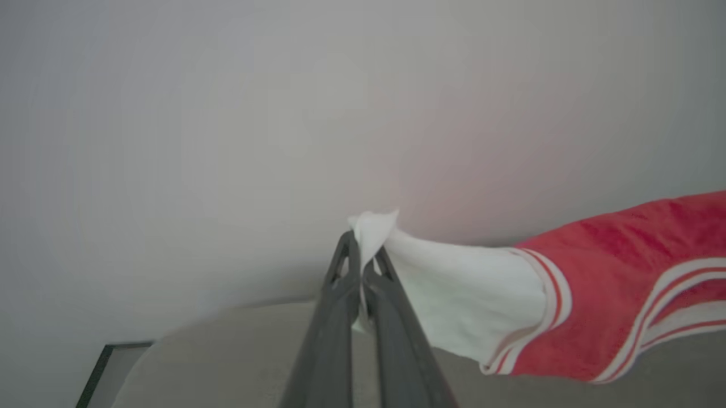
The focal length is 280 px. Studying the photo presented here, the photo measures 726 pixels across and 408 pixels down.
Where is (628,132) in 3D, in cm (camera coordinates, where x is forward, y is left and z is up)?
(31.2, -31.0, 7.4)

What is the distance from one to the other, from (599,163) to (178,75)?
468 mm

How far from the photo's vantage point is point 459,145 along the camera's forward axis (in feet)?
1.017

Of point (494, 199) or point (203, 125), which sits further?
point (494, 199)

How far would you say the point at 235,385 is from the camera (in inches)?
10.54

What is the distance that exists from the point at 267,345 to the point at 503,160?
1.103 feet

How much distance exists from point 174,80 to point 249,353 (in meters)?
0.288

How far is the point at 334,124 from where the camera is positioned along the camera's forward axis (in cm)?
28.3

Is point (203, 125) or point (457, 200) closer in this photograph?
point (203, 125)

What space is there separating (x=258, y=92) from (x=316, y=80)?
0.188 ft

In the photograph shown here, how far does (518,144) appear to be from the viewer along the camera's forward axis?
31.5cm

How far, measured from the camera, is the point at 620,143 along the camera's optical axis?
0.315 metres

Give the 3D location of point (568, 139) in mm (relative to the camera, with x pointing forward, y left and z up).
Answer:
(314, -237, 64)

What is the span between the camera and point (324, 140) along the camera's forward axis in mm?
291

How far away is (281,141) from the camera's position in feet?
0.953

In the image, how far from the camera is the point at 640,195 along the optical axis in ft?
1.151

